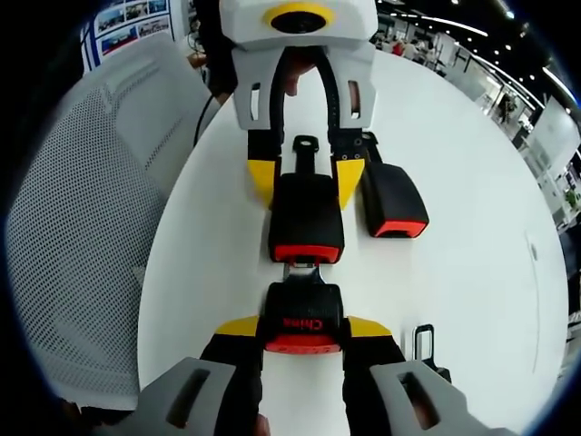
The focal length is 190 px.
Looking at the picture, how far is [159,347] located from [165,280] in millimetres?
65

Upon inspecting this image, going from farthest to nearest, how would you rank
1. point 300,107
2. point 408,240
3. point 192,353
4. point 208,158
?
point 300,107 → point 208,158 → point 408,240 → point 192,353

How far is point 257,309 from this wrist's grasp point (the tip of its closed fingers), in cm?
3.6

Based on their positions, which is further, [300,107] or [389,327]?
[300,107]

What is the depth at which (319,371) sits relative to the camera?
112mm

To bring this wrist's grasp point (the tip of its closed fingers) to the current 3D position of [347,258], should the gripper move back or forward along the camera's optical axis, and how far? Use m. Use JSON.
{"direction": "forward", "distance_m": 0.031}

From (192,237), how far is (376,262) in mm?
168

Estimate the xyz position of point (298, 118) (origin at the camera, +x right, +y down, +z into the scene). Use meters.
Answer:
(0.002, -0.157, 0.255)

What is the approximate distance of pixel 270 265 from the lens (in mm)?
152

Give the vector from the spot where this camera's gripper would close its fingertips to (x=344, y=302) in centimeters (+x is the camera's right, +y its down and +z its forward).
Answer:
(3.3, -0.1, 1.4)

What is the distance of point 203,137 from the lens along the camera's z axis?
0.23 m

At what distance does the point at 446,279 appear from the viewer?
14.6cm

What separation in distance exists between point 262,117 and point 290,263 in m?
0.11

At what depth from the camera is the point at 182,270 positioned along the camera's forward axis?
146mm

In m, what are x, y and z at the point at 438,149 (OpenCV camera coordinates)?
(0.247, -0.131, 0.249)

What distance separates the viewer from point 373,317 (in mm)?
133

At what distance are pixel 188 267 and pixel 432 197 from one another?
0.908 ft

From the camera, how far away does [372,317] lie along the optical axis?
133 millimetres

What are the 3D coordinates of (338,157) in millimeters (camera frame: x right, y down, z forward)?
(32, -51, 139)

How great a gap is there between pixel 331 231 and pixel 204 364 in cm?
11.3

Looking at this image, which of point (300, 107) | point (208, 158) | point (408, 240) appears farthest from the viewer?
point (300, 107)

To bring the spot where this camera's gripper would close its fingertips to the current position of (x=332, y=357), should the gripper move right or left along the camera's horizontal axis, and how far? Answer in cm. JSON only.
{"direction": "right", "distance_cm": 2.3}

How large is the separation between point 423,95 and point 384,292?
61.3cm

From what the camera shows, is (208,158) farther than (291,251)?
Yes

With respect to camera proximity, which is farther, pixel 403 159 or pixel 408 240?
pixel 403 159

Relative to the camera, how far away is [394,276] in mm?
149

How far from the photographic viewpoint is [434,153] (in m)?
0.24
